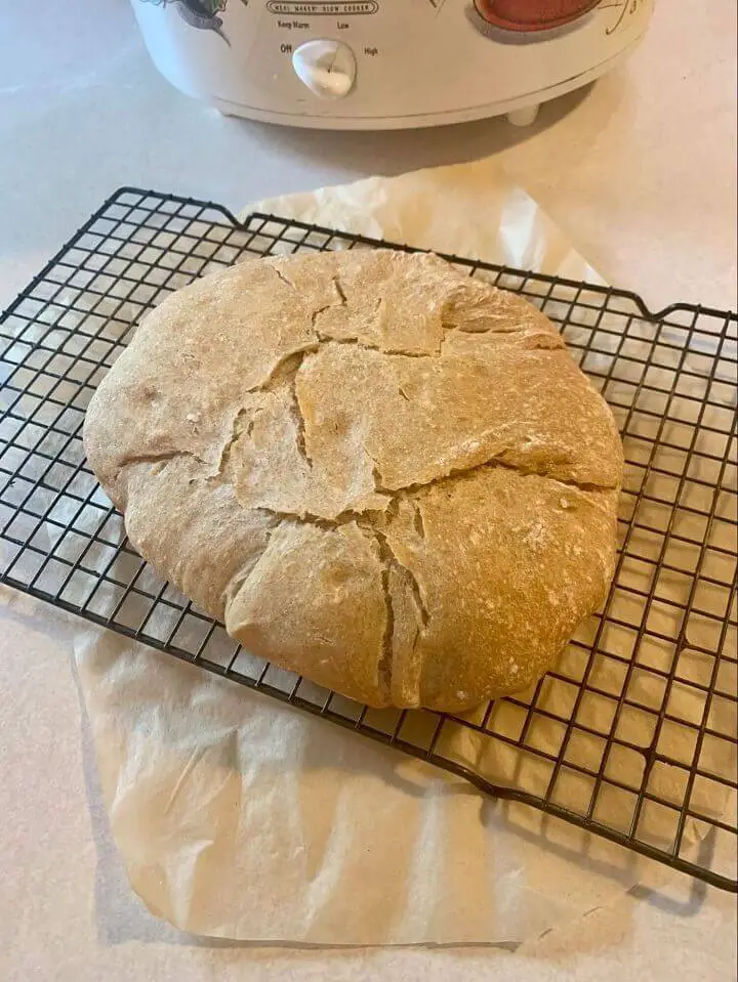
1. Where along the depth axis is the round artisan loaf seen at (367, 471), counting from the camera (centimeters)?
Approx. 45.5 centimeters
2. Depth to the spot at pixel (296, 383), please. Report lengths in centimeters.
Approx. 48.4 centimeters
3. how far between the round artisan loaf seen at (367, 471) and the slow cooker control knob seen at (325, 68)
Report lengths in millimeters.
Approx. 273 millimeters
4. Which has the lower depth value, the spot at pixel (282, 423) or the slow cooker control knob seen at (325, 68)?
The spot at pixel (282, 423)
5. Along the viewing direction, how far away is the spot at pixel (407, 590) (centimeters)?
Approx. 43.8 centimeters
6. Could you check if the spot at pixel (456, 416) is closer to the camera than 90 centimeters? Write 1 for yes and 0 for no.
1
